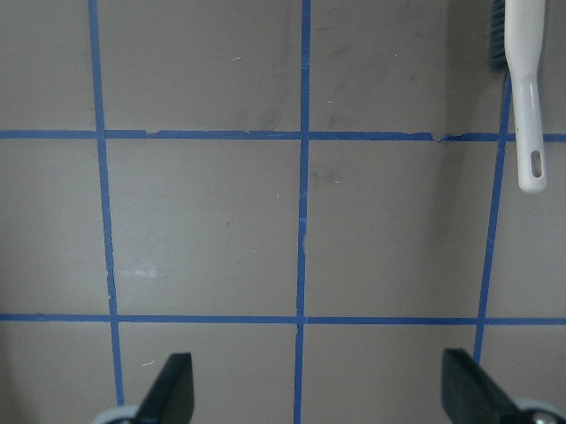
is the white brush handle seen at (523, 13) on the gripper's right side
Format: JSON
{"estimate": true}
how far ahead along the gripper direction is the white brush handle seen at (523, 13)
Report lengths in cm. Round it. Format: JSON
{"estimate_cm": 28}
